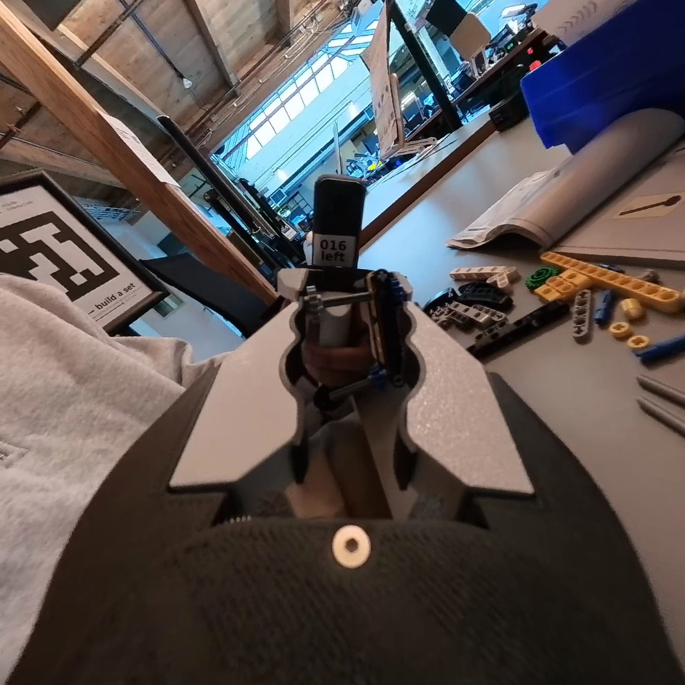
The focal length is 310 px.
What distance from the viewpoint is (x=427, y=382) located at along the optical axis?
0.09m

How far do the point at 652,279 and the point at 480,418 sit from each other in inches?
6.17

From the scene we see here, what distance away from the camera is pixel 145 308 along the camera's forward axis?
2.250ft

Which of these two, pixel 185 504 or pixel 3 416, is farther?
pixel 3 416

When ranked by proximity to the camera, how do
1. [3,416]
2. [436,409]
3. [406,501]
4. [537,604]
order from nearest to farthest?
[537,604] < [436,409] < [406,501] < [3,416]

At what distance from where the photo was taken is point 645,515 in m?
0.10

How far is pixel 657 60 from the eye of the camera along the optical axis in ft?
0.65

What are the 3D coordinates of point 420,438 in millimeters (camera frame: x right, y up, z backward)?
(18, -22, -72)

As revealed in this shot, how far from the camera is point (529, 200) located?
0.834 feet

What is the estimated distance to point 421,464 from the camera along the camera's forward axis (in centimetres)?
7.0

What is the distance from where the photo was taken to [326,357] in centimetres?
25.0

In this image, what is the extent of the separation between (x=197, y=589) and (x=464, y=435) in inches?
2.25

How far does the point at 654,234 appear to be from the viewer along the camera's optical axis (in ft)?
0.56

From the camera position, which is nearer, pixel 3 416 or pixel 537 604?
pixel 537 604

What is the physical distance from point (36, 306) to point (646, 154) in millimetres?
492

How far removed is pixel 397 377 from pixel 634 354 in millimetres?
108

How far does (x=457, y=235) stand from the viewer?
1.329 ft

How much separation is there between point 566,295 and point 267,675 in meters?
0.22

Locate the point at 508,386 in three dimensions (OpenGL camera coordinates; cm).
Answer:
(4.6, -1.2, -8.5)

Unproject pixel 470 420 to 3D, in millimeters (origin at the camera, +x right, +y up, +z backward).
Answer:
(32, -19, -76)

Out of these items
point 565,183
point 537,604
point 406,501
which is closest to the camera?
point 537,604

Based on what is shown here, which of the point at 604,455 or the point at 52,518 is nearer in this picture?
the point at 604,455
